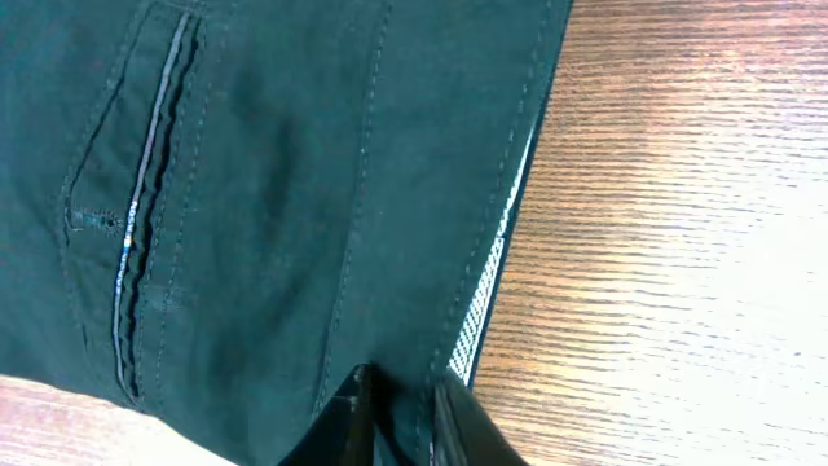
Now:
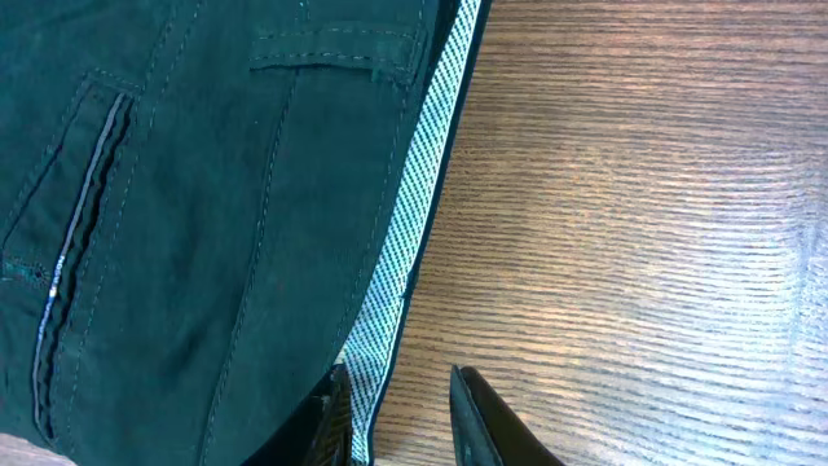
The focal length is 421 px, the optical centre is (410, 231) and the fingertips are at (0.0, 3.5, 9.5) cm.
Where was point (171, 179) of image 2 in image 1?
[252, 105]
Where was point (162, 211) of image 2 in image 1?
[245, 142]
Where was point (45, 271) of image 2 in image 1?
[118, 218]
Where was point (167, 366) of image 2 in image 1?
[268, 310]
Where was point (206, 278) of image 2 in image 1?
[304, 214]
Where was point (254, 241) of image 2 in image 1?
[357, 170]
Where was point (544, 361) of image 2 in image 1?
[665, 305]
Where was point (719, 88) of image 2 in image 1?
out of view
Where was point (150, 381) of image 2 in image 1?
[250, 326]
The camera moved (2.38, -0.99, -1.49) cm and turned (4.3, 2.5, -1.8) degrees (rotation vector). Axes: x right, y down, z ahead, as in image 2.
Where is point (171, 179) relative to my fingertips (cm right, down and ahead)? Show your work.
Match in image 1: (252, 105)
Lens distortion: small
Corrected for the turn = (252, 105) rotated by (-4.3, -2.5, 1.8) degrees = (238, 132)
Shift in x = 238 - 171 = 67 px
Pixels from centre = 238 - 410 = -172 px
Depth = (focal length · move right - pixels from centre · move ahead) / shift = (421 · 2.38 - (-172) · (-1.49)) / 67 = (1001.98 - 256.28) / 67 = 745.7 / 67 = 11.1 cm
Right of the camera = (x - centre x) · depth / focal length = (171 - 410) · 11.1 / 421 = -6.3 cm
Down from the camera = (y - centre y) · depth / focal length = (179 - 231) · 11.1 / 421 = -1.4 cm
From the fingertips = (right, down, depth) - fingertips = (-6.3, -1.4, 11.1) - (0.0, 3.5, 9.5) = (-6.3, -4.9, 1.6) cm
Between the fingers? no
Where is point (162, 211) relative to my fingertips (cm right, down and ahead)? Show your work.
Match in image 1: (245, 142)
Lens distortion: small
Corrected for the turn = (245, 142) rotated by (-4.3, -2.5, 1.8) degrees = (228, 168)
Shift in x = 228 - 162 = 66 px
Pixels from centre = 228 - 410 = -182 px
Depth = (focal length · move right - pixels from centre · move ahead) / shift = (421 · 2.38 - (-182) · (-1.49)) / 66 = (1001.98 - 271.18) / 66 = 730.8 / 66 = 11.1 cm
Right of the camera = (x - centre x) · depth / focal length = (162 - 410) · 11.1 / 421 = -6.5 cm
Down from the camera = (y - centre y) · depth / focal length = (211 - 231) · 11.1 / 421 = -0.5 cm
From the fingertips = (right, down, depth) - fingertips = (-6.5, -0.5, 11.1) - (0.0, 3.5, 9.5) = (-6.5, -4.0, 1.6) cm
Between the fingers? no
